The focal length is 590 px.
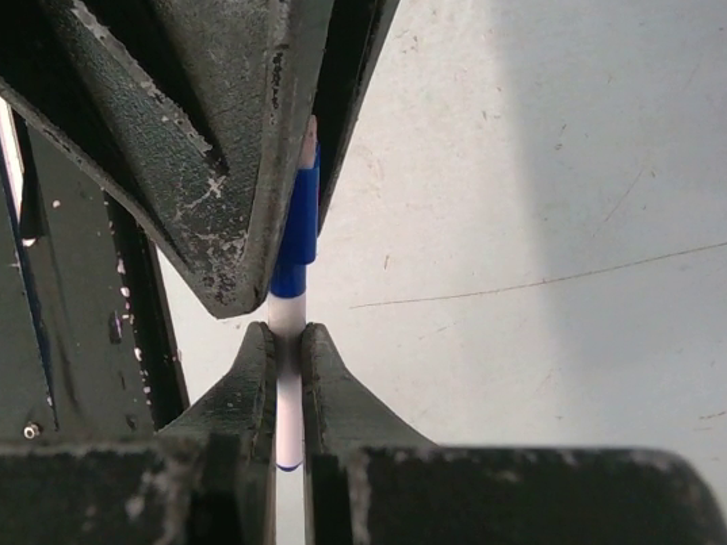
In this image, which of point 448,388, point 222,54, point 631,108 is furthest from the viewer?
point 448,388

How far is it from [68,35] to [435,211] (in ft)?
0.625

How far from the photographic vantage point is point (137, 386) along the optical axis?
29.7 cm

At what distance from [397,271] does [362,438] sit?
0.628ft

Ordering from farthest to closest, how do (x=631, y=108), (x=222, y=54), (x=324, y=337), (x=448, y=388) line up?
(x=448, y=388) → (x=631, y=108) → (x=324, y=337) → (x=222, y=54)

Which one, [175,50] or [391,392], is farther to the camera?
[391,392]

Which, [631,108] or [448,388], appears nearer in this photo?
[631,108]

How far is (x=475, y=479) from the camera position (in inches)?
1.37

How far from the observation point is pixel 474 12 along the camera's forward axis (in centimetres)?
24.9

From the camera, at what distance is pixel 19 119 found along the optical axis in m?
0.290

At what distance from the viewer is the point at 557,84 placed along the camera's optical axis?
247mm

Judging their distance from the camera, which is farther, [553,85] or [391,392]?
[391,392]

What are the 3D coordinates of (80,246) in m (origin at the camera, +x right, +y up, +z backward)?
(-0.150, 0.014, -0.294)

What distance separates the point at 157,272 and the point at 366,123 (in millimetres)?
129

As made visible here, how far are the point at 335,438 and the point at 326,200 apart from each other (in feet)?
0.206

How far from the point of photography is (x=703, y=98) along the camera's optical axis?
9.42 inches

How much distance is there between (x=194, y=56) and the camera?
0.282ft

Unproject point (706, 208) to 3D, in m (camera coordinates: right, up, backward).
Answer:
(0.133, 0.025, -0.244)

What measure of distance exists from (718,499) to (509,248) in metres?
0.132

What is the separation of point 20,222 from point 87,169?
0.240 metres

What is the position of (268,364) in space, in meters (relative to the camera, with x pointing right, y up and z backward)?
(-0.019, -0.018, -0.113)

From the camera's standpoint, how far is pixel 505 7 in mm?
247

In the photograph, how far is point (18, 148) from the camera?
292 mm
